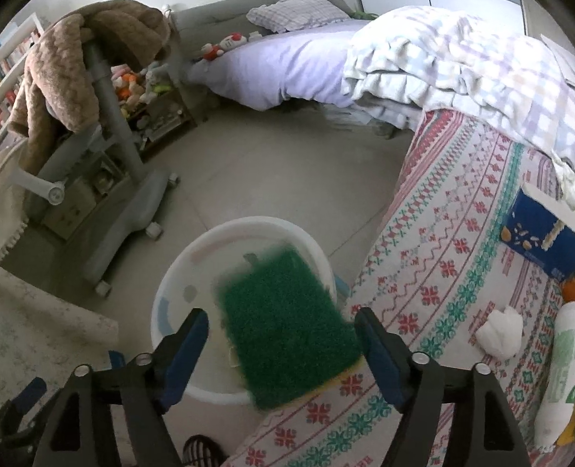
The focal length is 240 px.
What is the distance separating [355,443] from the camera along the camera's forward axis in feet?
0.323

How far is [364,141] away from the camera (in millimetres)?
784

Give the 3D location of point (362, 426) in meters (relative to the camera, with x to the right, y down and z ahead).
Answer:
(0.048, 0.118, 0.105)

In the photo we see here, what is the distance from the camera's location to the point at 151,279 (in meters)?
0.656

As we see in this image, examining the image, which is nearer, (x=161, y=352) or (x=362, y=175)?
(x=161, y=352)

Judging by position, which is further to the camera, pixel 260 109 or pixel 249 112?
pixel 249 112

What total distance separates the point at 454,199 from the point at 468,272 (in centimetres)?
7.7

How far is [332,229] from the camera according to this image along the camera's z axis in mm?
590

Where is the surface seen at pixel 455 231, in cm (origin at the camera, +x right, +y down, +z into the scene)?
(14.5, -0.4, 16.8)

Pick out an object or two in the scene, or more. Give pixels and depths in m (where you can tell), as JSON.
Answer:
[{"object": "patterned blanket", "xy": [454, 287], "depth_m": 0.142}, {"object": "blue box", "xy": [542, 241]}, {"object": "white bin", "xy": [188, 264], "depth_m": 0.250}, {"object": "crumpled tissue", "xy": [500, 333]}, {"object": "white-green packet", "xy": [562, 375]}]

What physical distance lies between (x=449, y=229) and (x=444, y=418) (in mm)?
150

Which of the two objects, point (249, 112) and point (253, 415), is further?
point (249, 112)

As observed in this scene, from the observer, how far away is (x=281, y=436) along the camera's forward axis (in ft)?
0.365

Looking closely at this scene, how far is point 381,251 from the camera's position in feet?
0.591

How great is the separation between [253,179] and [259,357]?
2.411 feet

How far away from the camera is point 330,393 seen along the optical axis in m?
0.124

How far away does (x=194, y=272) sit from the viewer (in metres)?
0.259

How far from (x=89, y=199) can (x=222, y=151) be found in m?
0.966
